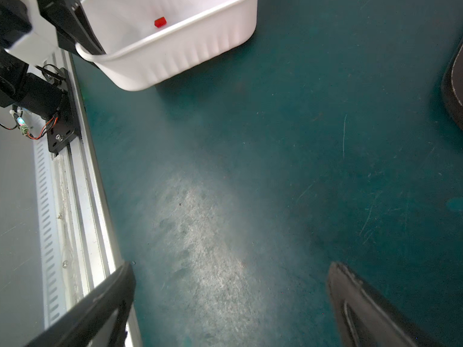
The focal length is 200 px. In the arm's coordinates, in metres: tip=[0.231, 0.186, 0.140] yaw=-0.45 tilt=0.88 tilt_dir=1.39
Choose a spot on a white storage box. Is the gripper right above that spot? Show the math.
White storage box: pixel (209, 15)
Where the gripper would land: (266, 262)
Error right in the image: about -0.041 m
Error up in the image: about 0.251 m
Image right, in the arm's axes = (cos(yaw), sin(yaw)) = (cos(-0.45), sin(-0.45)) = (0.900, -0.435)
Image up, in the arm's axes = (-sin(yaw), cos(yaw)) = (0.435, 0.900)
Move = error right * image right + error up * image up = -0.041 * (0.900, -0.435) + 0.251 * (0.435, 0.900) = (0.072, 0.244) m
Target = tip + move = (0.231, 0.186) + (0.072, 0.244) = (0.303, 0.430) m
Distance to move = sqrt(0.072^2 + 0.244^2) = 0.254 m
Lined up (within 0.02 m)? 0.254 >= 0.02, so no
